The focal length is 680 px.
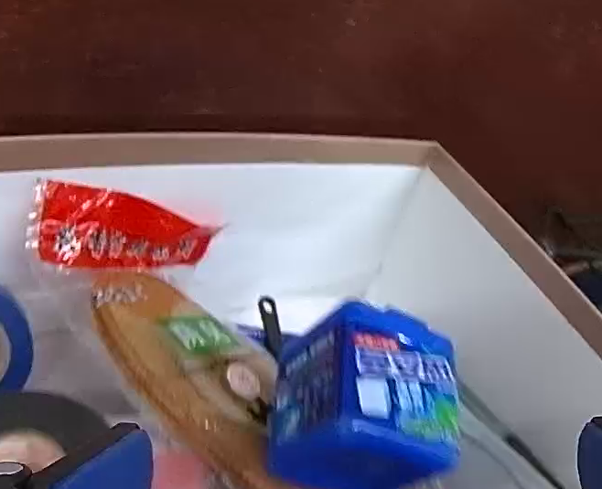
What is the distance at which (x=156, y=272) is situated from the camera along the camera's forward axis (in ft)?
1.084

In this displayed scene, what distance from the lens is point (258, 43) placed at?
297 mm

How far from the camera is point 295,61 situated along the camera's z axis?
0.312 meters

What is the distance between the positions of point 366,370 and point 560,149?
313 millimetres

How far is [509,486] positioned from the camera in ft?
0.908

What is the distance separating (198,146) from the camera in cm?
30.2

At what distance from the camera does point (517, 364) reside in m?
0.338

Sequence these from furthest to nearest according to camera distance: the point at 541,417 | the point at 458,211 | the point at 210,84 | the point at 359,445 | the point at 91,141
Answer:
the point at 458,211 > the point at 541,417 > the point at 210,84 > the point at 91,141 > the point at 359,445

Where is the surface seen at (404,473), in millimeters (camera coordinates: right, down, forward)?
(37, 83, 236)

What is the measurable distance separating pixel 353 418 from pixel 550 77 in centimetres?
29.4

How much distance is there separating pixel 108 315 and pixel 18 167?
72 millimetres

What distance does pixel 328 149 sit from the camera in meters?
0.341

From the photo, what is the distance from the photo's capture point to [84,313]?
284 mm

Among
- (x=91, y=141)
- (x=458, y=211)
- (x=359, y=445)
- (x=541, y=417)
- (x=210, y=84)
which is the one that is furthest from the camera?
(x=458, y=211)

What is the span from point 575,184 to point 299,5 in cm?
32.0

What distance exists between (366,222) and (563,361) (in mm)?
136

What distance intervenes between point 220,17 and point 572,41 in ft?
0.801

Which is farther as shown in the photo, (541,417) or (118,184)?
(541,417)

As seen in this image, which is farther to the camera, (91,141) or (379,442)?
(91,141)

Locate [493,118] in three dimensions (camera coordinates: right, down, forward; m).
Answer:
(0.120, -0.080, 0.413)

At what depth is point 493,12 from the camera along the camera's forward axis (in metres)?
0.354

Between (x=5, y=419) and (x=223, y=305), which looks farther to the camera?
(x=223, y=305)

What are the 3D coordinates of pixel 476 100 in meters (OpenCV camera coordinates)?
(0.104, -0.087, 0.394)
